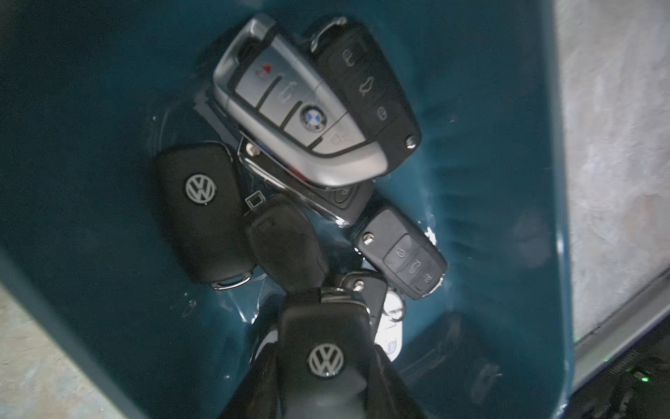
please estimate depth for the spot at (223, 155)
108 millimetres or so.

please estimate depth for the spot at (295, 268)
117 millimetres or so.

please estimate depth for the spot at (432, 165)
135 millimetres or so.

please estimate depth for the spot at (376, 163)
104 millimetres or so.

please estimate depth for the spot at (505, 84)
83 millimetres or so.

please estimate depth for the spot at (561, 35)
137 millimetres or so.

